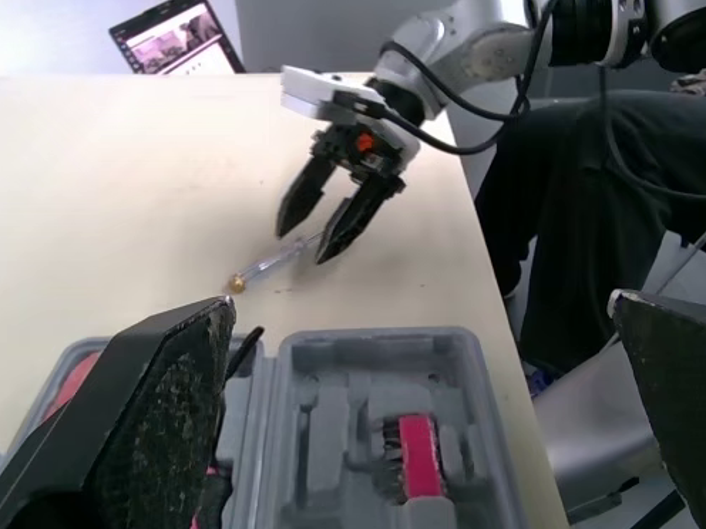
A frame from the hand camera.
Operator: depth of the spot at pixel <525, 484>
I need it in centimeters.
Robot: About 27.0 centimetres from the camera.
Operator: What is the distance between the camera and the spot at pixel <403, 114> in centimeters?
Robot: It's about 39.1 centimetres away.
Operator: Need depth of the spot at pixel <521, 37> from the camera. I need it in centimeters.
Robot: Close to 36.6 centimetres.
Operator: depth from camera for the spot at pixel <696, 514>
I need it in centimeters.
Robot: Close to 7.8 centimetres.
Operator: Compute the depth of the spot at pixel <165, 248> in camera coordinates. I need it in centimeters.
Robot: 43.0 centimetres.
